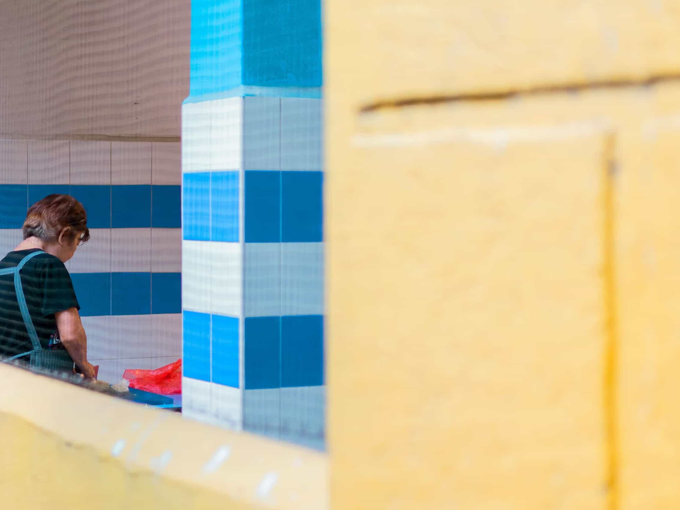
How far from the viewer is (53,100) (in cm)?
425

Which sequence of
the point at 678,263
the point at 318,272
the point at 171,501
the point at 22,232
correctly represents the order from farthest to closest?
the point at 22,232 > the point at 318,272 > the point at 171,501 > the point at 678,263

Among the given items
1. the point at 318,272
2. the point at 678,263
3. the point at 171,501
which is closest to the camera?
the point at 678,263

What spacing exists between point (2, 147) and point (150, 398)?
286cm

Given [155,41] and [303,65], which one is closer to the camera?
[303,65]

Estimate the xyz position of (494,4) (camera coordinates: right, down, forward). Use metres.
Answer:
(0.11, -0.18, 0.74)

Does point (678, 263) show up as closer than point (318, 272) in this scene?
Yes

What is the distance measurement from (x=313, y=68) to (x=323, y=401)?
1.55m

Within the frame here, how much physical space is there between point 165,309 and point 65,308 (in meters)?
2.04

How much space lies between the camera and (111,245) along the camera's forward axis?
472 cm

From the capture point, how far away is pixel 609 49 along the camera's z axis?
705 mm

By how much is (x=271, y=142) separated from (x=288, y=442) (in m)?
1.54

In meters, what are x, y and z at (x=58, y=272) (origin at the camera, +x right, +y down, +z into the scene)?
(-0.79, 0.05, 2.80)

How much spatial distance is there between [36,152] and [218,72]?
2.25 metres

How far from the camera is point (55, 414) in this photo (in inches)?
54.3

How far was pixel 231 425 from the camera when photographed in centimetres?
121

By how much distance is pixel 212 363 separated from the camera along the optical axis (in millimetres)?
2528

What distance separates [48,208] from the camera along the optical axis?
121 inches

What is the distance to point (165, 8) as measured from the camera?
4.13 meters

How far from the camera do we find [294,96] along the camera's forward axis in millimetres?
2571

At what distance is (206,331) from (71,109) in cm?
211

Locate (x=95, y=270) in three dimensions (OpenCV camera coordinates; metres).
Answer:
(-1.14, 0.07, 4.67)

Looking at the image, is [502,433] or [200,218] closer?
[502,433]
